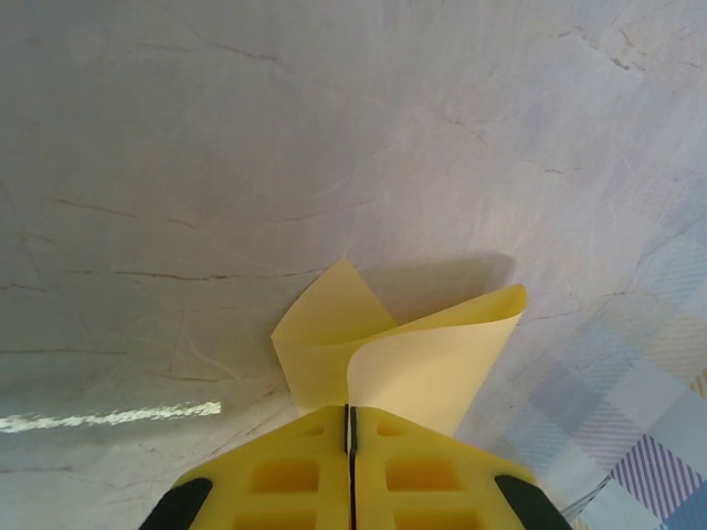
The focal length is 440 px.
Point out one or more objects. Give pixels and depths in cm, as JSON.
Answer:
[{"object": "paper", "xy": [399, 352], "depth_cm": 10.1}]

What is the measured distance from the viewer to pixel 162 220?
6.2cm

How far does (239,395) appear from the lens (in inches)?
3.58

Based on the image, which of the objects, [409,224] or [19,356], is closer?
[19,356]

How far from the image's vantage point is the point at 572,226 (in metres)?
0.13

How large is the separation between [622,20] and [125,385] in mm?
123

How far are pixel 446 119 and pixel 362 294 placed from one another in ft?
0.13

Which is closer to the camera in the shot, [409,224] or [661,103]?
[409,224]

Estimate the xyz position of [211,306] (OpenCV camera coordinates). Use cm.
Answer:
(-2.3, 0.7, 7.4)

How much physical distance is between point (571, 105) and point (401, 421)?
0.08 metres

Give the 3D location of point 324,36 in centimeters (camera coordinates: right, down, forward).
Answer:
(-0.3, -3.2, 6.0)

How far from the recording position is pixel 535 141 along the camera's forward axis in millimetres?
99

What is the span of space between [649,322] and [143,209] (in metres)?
0.28

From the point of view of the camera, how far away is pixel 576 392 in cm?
24.6

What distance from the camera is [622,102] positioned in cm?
10.9

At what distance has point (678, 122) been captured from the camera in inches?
5.21

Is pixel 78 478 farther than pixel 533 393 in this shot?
No

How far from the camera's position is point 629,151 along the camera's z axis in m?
0.12
